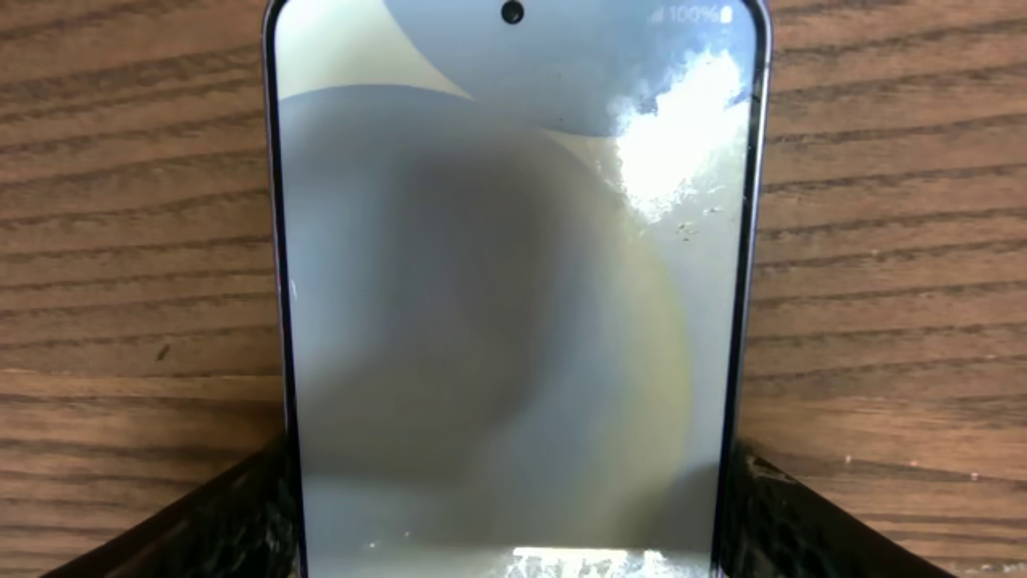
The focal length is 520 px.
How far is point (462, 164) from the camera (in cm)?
7.7
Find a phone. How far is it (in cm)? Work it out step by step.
Pixel: (515, 138)
Edge pixels: (280, 289), (746, 289)
Apparent size = 746 − 280 = 466 px
Real size ≈ 7.3 cm
Distance from the camera = focal length × real size / apparent size = 520 × 7.3 / 466 = 8.1 cm
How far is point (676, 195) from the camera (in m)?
0.076
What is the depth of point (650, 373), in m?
0.082
